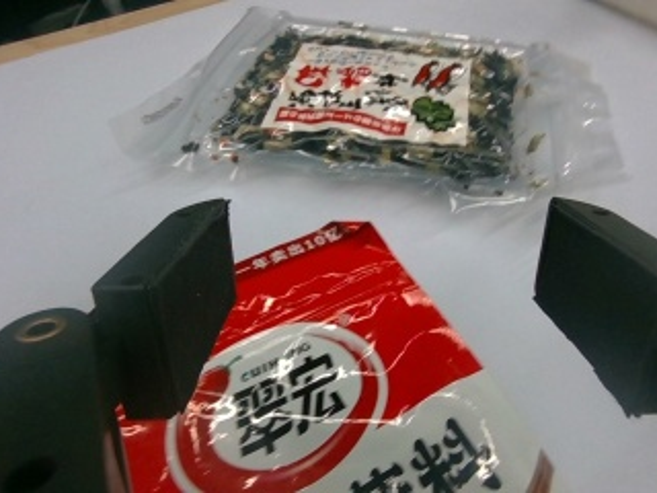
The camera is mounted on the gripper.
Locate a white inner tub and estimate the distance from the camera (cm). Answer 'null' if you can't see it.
null
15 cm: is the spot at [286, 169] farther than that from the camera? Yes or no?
yes
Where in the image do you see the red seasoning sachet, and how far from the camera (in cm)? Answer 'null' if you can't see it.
[335, 378], 18.0 cm
